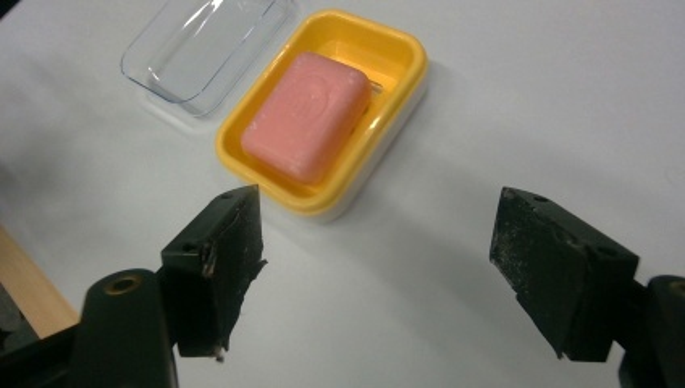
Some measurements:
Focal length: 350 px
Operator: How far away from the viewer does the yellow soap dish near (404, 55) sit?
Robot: 8.7 inches.
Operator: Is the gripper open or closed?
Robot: It is open.
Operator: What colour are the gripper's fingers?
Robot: The gripper's fingers are black.
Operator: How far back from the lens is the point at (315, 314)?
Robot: 8.2 inches.
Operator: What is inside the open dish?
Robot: A bar of soap.
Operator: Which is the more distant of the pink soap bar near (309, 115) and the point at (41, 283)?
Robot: The point at (41, 283).
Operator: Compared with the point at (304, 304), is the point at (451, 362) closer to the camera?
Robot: Yes.
